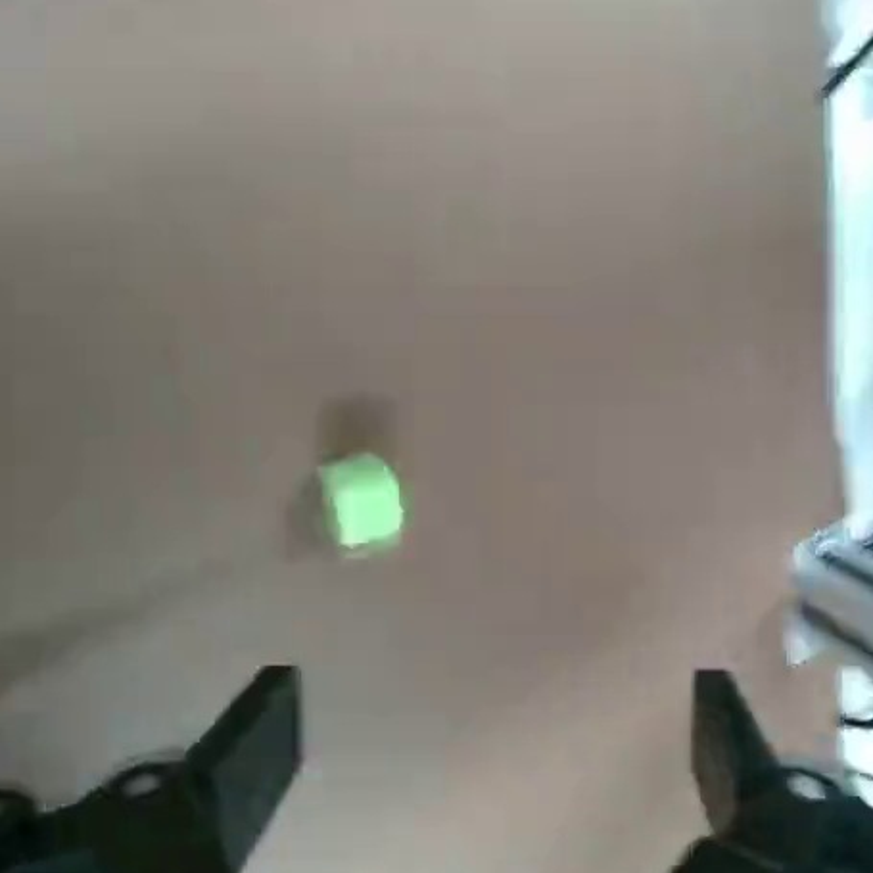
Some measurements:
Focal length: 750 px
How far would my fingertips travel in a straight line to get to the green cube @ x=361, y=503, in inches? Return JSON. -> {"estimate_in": 4.0}
